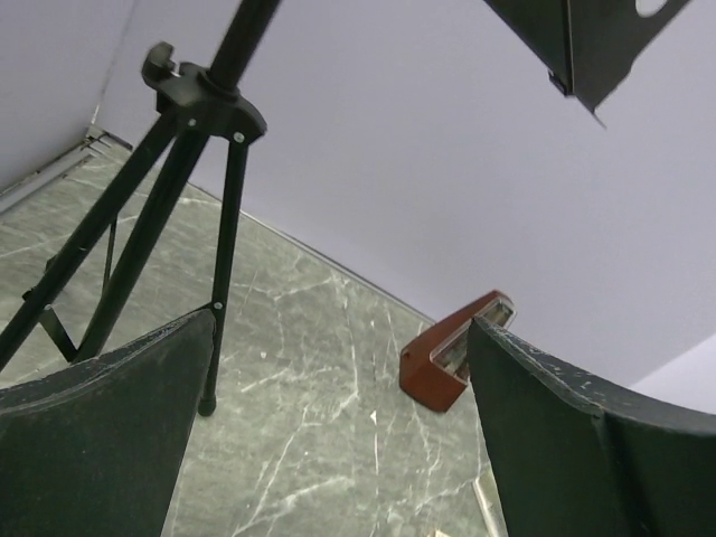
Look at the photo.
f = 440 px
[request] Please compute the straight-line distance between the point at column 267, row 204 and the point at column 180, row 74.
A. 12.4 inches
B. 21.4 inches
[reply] B
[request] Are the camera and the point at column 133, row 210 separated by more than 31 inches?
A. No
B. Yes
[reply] A
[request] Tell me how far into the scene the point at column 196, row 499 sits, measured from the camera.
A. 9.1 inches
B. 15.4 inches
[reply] B
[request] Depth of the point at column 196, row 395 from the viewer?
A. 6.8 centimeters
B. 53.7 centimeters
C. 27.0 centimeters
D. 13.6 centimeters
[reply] D
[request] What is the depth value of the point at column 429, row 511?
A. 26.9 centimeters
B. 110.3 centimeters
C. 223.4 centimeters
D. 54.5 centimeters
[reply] D
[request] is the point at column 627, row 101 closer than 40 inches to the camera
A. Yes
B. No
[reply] A
